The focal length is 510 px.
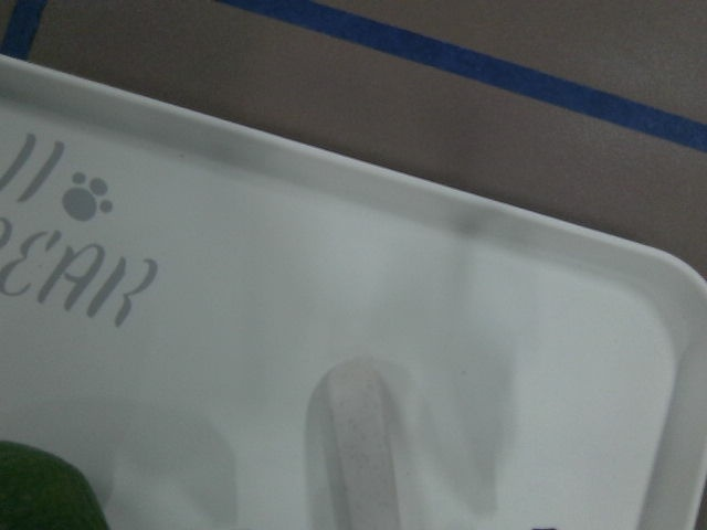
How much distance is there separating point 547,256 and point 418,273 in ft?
0.142

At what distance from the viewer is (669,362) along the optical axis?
0.170 meters

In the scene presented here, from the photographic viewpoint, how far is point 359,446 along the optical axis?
6.47 inches

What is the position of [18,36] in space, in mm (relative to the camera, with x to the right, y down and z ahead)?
(-112, -77, 171)

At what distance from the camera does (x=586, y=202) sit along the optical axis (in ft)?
0.569

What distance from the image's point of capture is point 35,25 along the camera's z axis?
6.74 inches

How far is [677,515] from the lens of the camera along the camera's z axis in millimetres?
160

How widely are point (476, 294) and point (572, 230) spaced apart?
36 mm

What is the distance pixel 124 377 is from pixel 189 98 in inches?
3.69

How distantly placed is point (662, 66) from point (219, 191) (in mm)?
157

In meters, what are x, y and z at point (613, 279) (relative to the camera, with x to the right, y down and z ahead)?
(0.086, 0.004, 0.171)

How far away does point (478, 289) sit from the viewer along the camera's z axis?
17.0 cm

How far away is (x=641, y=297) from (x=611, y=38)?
0.090m

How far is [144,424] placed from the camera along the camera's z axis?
165mm

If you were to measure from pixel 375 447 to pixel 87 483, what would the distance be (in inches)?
3.36

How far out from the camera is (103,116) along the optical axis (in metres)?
0.166

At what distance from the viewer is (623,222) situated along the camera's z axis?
0.173 meters

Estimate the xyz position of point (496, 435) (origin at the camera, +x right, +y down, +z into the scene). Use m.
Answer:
(0.046, 0.055, 0.167)
